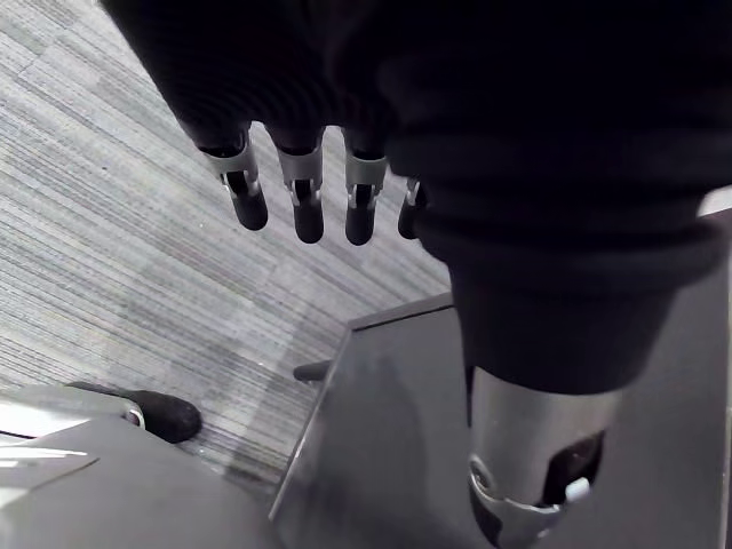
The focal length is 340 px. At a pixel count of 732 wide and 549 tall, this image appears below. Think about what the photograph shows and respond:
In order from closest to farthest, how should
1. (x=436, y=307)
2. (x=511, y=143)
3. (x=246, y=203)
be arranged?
1. (x=511, y=143)
2. (x=246, y=203)
3. (x=436, y=307)

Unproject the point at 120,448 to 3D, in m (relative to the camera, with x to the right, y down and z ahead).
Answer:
(-0.143, 0.093, 0.194)

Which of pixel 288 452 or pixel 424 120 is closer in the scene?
pixel 424 120

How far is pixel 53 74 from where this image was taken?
1.784 feet

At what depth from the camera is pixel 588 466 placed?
7.1cm

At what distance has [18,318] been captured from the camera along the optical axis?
0.461m

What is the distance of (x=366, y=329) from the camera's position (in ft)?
1.272

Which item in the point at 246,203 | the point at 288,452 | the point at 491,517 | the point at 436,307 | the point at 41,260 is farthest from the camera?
the point at 288,452

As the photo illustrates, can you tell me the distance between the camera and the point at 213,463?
545 mm

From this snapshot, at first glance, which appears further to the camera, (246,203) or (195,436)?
(195,436)

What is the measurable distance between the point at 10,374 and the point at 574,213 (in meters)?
0.664

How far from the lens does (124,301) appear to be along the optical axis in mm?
519

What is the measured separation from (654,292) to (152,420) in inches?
23.82

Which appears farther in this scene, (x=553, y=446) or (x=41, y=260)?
(x=41, y=260)

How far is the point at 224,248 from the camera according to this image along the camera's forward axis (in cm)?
60.4

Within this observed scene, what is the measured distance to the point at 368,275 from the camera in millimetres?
728

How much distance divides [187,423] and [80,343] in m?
0.186

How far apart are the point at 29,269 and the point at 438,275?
71.9 cm

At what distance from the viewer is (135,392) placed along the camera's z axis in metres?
0.501

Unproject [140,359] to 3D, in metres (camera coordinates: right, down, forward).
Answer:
(-0.352, 0.114, 0.517)

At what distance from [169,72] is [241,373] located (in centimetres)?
58.2

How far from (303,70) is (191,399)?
0.595 meters

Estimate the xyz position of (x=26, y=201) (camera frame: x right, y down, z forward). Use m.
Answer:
(-0.498, -0.116, 0.489)
